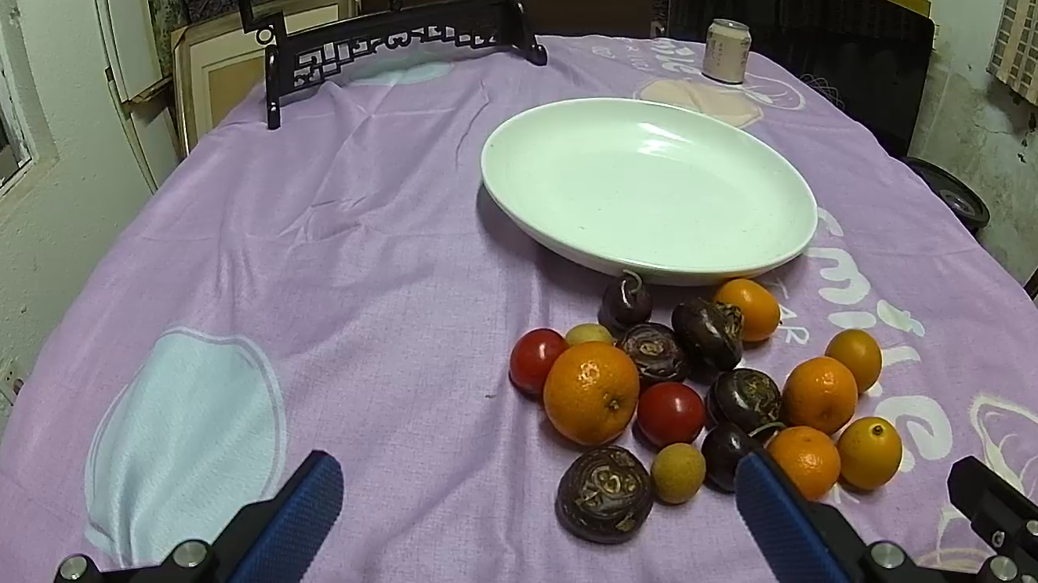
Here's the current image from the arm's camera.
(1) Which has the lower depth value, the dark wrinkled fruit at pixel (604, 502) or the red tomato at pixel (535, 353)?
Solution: the dark wrinkled fruit
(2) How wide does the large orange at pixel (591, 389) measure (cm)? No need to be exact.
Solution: roughly 4 cm
